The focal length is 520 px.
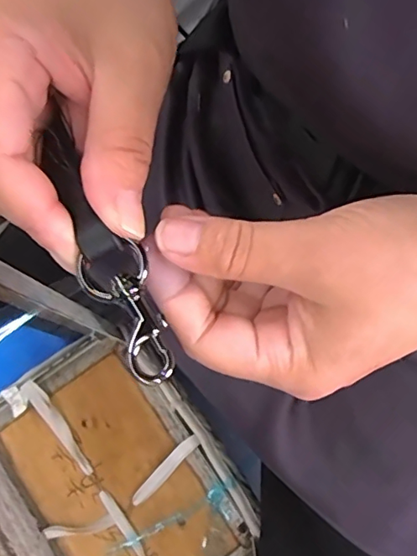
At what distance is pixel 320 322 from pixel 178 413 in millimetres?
466

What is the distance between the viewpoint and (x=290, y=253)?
0.168 m

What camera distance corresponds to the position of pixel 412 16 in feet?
0.501

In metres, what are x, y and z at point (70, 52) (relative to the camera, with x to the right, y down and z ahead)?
(-0.042, -0.069, 0.164)

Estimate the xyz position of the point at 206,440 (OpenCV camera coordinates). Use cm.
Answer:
(-0.1, 18.9, 60.3)

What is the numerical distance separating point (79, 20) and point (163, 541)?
0.586 metres

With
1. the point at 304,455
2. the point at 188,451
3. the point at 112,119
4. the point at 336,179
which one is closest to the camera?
the point at 112,119

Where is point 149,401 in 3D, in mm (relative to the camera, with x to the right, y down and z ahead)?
(-70, 151, 641)

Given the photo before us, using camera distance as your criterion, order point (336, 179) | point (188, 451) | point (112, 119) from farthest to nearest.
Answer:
point (188, 451)
point (336, 179)
point (112, 119)

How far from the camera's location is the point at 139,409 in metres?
0.645

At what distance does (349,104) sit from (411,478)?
29.5 centimetres

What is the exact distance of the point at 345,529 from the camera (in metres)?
0.389

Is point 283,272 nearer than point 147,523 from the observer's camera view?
Yes

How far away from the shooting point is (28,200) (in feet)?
0.525

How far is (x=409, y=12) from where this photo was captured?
153mm

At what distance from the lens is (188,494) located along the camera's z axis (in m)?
0.611

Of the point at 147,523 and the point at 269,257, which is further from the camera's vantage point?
the point at 147,523

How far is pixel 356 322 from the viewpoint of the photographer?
16.6 cm

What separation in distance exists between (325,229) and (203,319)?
5.3cm

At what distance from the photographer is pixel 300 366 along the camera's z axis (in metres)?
0.177

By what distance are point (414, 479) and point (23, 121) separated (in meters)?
0.349

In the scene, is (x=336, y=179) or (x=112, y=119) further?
(x=336, y=179)

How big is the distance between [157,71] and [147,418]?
52.8cm
